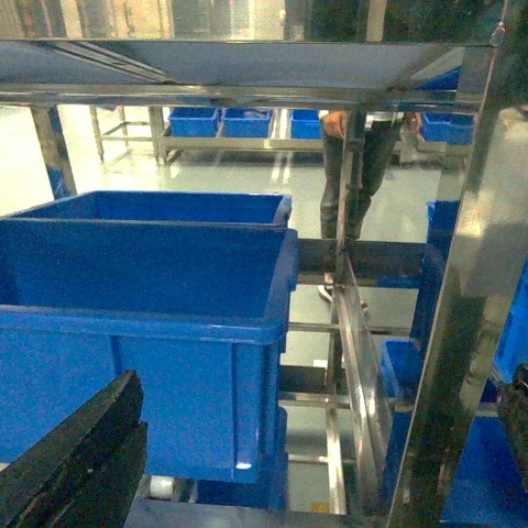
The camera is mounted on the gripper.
Query: gripper has to go right for the blue box at <196, 345>? Answer yes or no.
Result: no
Query: At what distance from the camera does the blue box at <196, 345> appear?
Result: approx. 36.1 cm
